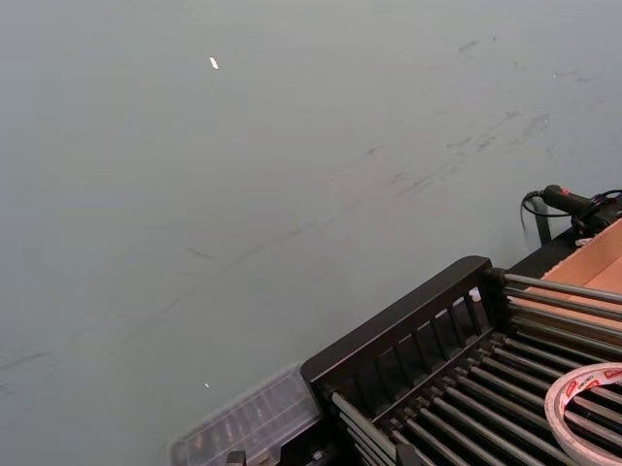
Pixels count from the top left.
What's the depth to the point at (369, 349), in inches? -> ~15.6in
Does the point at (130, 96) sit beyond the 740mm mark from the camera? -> no
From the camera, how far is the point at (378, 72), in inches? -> ~17.9in
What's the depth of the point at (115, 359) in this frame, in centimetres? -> ~44.6cm
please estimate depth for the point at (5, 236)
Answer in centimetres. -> ~38.2cm
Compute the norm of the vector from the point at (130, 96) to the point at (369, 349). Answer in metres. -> ~0.348m
